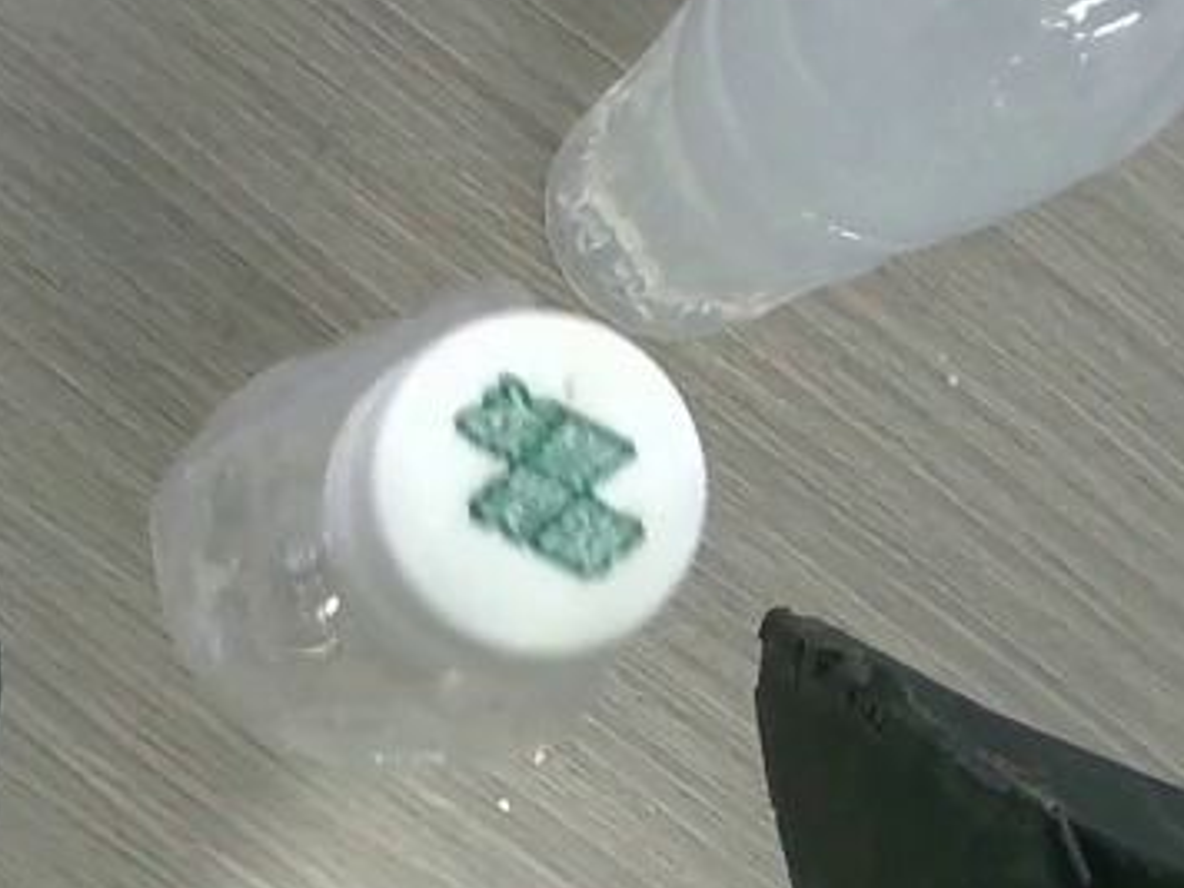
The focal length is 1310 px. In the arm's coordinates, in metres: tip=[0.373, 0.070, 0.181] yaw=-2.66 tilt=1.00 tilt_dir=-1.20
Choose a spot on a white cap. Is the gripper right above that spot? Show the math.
White cap: at (517, 480)
Going straight down, the gripper lands at: (376, 645)
Offset right in the image ≈ 0.005 m
Offset up in the image ≈ 0.014 m
Image right, in the arm's axes = (cos(yaw), sin(yaw)) = (cos(-2.66), sin(-2.66)) = (-0.886, -0.463)
Image up, in the arm's axes = (-sin(yaw), cos(yaw)) = (0.463, -0.886)
Move = offset right * image right + offset up * image up = 0.005 * (-0.886, -0.463) + 0.014 * (0.463, -0.886) = (0.002, -0.015) m
Target = tip + move = (0.373, 0.070) + (0.002, -0.015) = (0.375, 0.055) m
Length of the move = sqrt(0.002^2 + (-0.015)^2) = 0.015 m
Lined up (within 0.02 m)? 0.015 < 0.02, so yes
